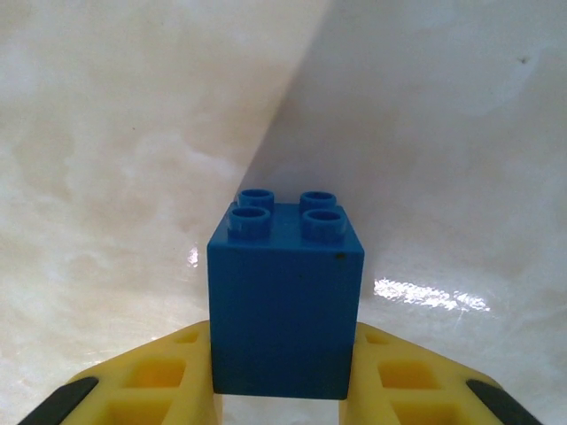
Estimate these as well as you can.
**Which is farther from the spot the photo was taken from, pixel (287,299) or pixel (489,356)?**
pixel (489,356)

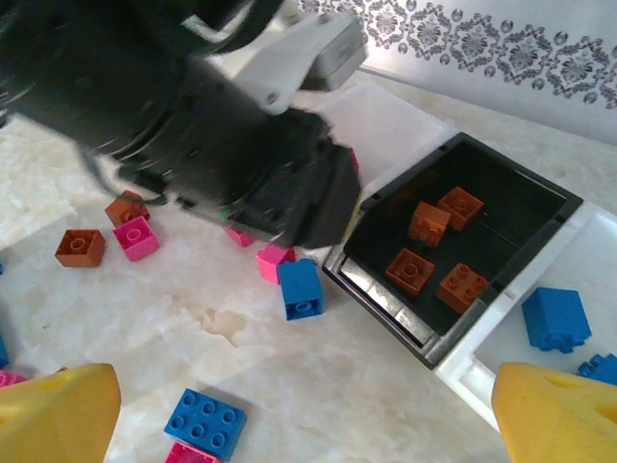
**Which is farther from the spot the photo was taken from, pixel (285,228) or pixel (42,359)?**
pixel (42,359)

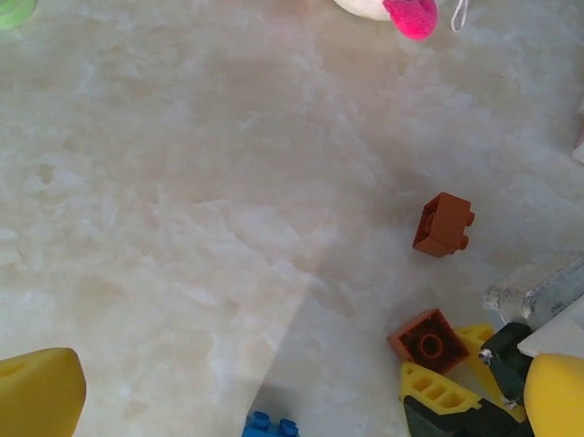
**Which is farther from the spot the photo was taken from, pixel (191,367) or pixel (278,71)?**
pixel (278,71)

